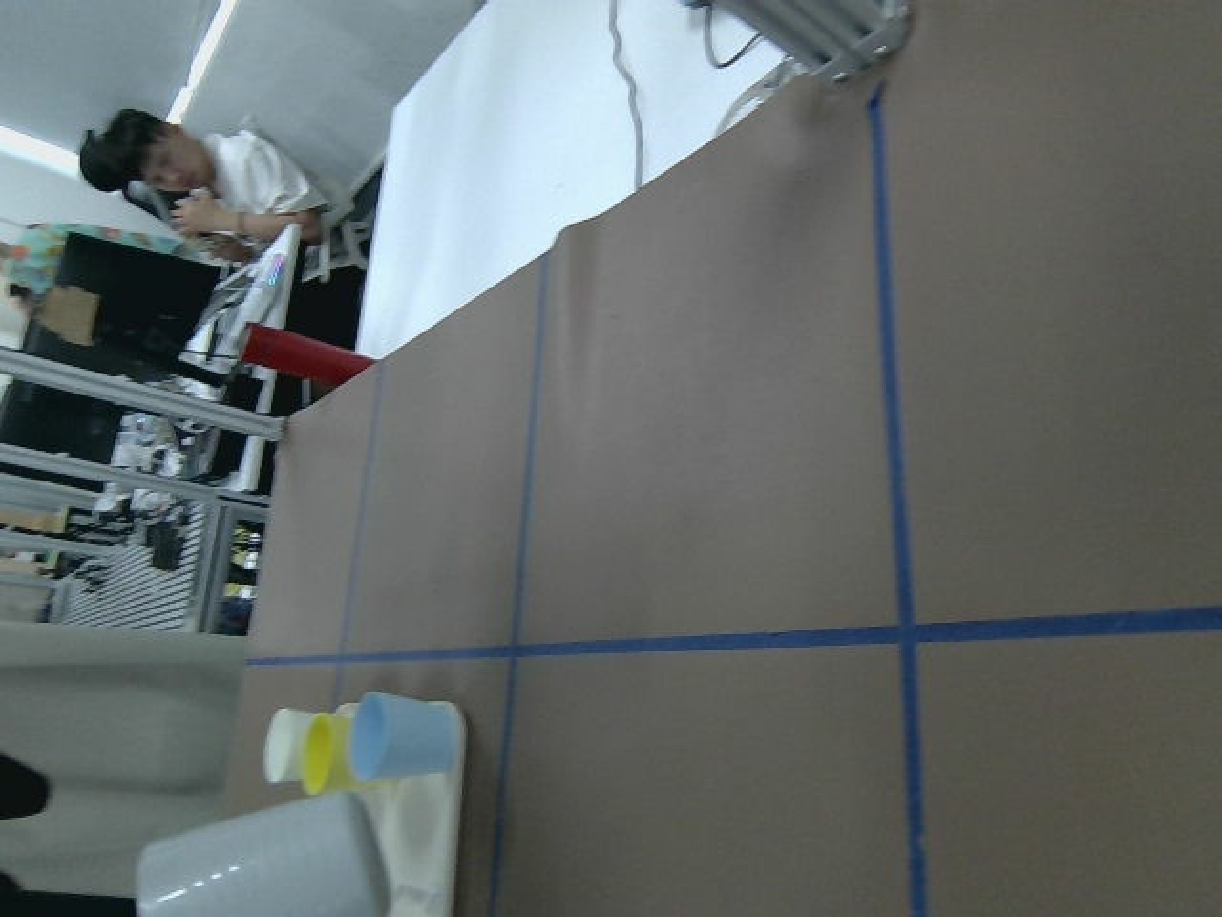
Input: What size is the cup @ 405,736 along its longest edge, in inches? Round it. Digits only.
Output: 4
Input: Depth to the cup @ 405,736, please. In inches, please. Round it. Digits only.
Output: 30
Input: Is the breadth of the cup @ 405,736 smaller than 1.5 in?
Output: No
